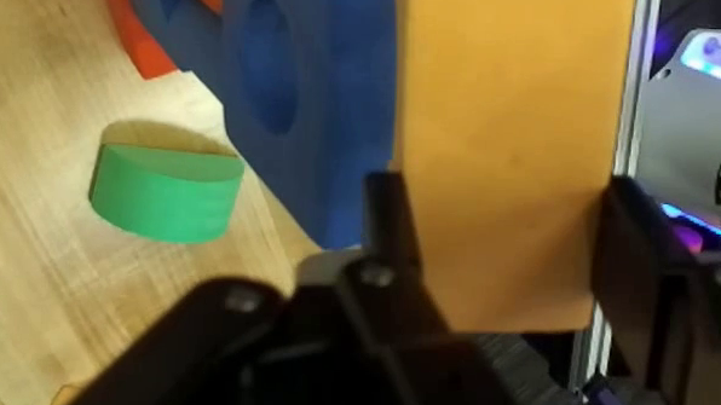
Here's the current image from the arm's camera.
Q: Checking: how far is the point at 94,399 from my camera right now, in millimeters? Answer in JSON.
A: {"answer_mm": 98}
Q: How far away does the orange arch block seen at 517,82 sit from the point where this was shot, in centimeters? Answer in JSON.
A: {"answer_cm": 15.9}
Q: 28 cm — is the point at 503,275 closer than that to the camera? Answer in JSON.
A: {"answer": true}
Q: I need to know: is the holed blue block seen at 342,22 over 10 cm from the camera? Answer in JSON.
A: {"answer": true}
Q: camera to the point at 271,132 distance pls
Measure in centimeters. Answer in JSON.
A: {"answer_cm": 24.4}
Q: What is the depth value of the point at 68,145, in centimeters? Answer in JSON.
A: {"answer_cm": 46.9}
